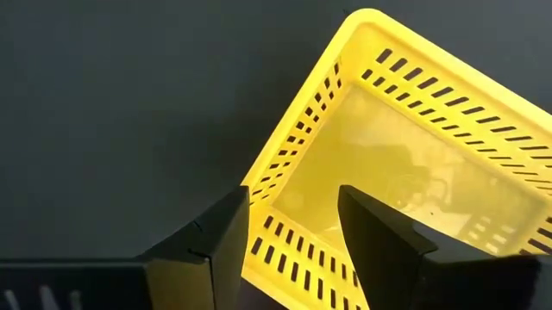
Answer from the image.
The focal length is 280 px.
For this frame, decide whether the end effector is aligned with the yellow basket at pixel column 405, row 172 to within 1.2 inches. Answer yes or no.
Answer:
no
Along the approach direction, how far must the gripper still advance to reach the yellow basket at pixel column 405, row 172, in inches?
Answer:
2.5 inches
